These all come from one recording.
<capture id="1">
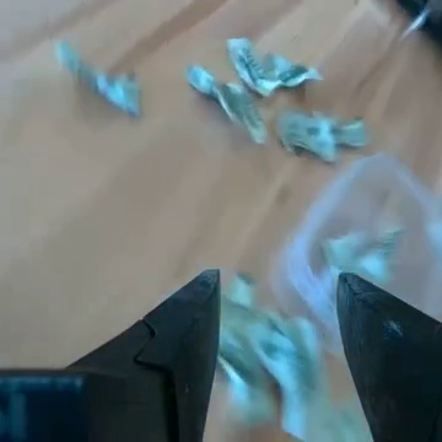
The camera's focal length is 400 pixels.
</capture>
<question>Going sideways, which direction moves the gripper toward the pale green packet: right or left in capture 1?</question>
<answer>Left.</answer>
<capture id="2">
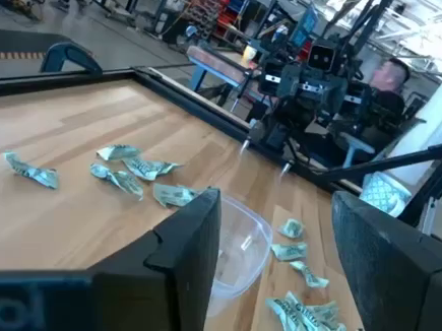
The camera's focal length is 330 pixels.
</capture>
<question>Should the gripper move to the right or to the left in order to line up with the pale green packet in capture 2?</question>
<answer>Left.</answer>
